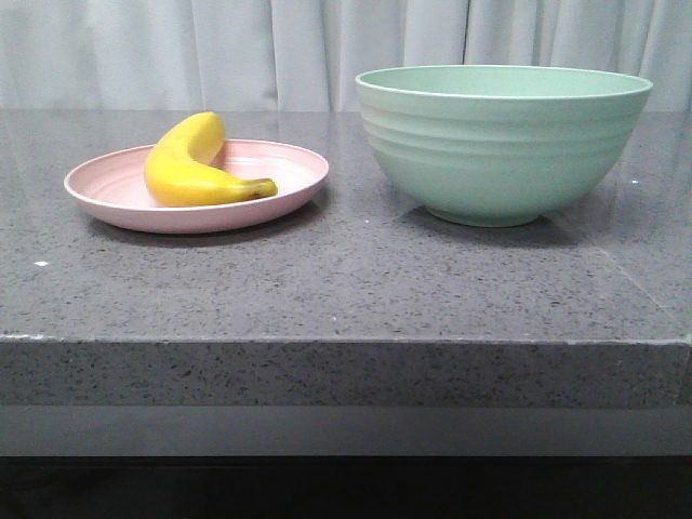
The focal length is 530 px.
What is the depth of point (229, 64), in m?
0.808
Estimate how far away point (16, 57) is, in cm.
80.7
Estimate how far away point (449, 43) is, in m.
0.788
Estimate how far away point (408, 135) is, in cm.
32.8
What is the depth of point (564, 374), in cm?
25.6
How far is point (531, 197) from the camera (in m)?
0.328
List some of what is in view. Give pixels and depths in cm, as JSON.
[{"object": "yellow banana", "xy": [178, 171], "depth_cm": 35.8}, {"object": "green bowl", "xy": [470, 145], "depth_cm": 30.8}, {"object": "white curtain", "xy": [57, 56], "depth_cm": 80.6}, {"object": "pink plate", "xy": [114, 189], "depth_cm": 44.1}]
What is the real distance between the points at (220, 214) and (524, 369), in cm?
20.1
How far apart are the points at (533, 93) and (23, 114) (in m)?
0.784
